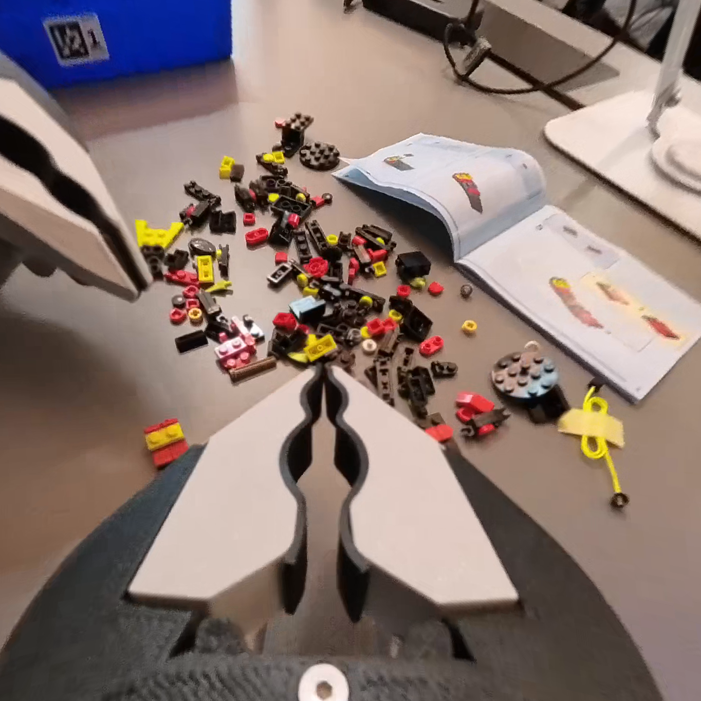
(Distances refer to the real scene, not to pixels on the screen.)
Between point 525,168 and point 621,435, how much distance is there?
0.198 m

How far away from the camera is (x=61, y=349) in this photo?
0.704 ft

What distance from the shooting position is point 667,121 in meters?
0.425

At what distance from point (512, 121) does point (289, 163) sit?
0.215 m

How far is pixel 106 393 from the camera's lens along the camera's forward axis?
20.2cm

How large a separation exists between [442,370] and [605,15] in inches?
95.48

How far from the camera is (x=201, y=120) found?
36.2 centimetres

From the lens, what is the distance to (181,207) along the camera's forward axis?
0.968 ft

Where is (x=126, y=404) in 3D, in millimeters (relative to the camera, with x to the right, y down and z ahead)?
(-113, 29, 200)

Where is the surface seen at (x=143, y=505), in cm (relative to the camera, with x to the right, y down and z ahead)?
(-4.0, 3.0, 7.4)

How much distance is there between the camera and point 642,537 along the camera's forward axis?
0.618 feet

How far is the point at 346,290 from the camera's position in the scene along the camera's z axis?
256 millimetres

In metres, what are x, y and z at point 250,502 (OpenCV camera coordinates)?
(-0.020, 0.030, 0.076)

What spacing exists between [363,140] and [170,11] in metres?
0.192

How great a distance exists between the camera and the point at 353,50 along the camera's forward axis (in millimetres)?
470

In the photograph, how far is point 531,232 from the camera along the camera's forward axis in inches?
12.23

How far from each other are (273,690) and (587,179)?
1.374 ft

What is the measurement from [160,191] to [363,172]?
144 millimetres
